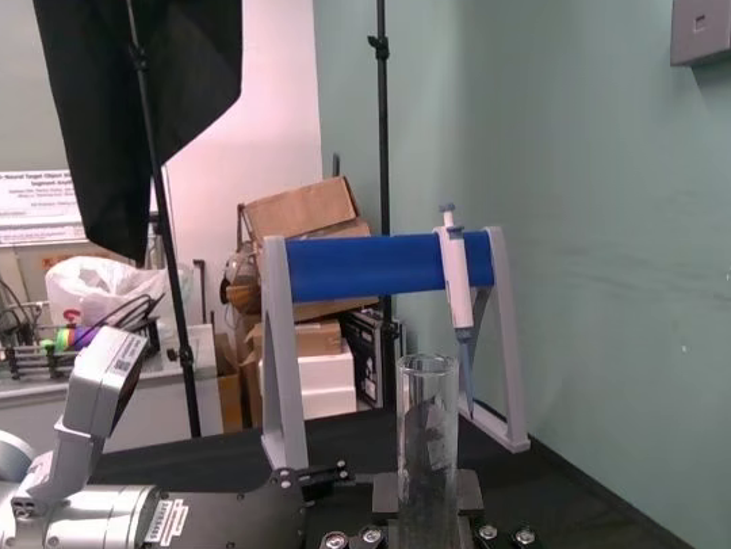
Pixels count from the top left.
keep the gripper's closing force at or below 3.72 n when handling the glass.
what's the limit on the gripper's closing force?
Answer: 3.72 n
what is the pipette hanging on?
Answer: the rack's crossbar
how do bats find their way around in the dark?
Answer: many bats use echolocation, listening for echoes of their own calls.
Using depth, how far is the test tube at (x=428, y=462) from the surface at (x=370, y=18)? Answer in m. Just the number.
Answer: 2.05
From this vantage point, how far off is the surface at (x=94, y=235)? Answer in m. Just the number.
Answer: 1.08
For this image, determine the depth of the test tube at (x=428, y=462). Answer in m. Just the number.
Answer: 0.15
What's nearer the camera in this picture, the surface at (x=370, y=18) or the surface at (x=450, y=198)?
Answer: surface at (x=450, y=198)
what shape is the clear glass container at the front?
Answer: cylindrical
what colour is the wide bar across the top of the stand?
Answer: blue
